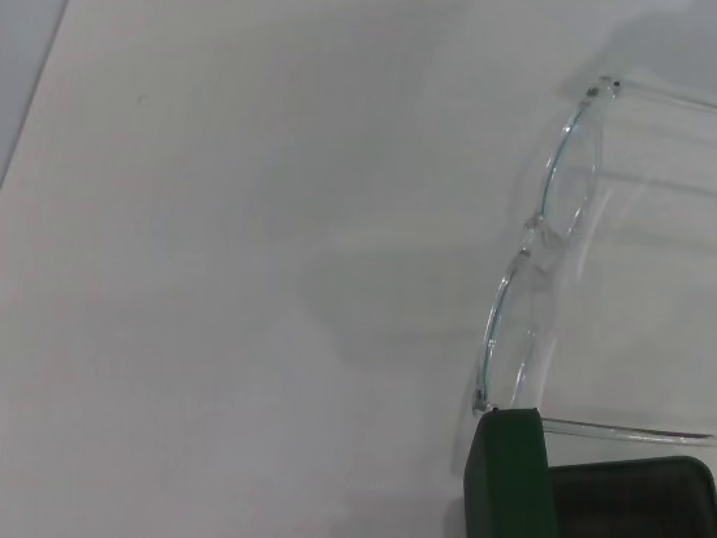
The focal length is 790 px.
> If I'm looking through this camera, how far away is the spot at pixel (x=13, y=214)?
It's about 43.5cm away.
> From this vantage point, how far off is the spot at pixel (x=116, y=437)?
Roughly 34.6cm from the viewpoint.
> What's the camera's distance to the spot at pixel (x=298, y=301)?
About 35.4cm from the camera.
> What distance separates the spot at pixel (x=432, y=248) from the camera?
That's 34.8cm.
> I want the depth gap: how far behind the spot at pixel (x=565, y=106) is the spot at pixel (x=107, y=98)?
Looks like 9.6cm.
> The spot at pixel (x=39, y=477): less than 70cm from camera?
Yep.
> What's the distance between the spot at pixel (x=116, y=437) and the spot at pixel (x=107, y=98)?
Around 21.1cm, point to point.
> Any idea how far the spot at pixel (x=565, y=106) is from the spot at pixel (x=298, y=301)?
I'd say 15.1cm.
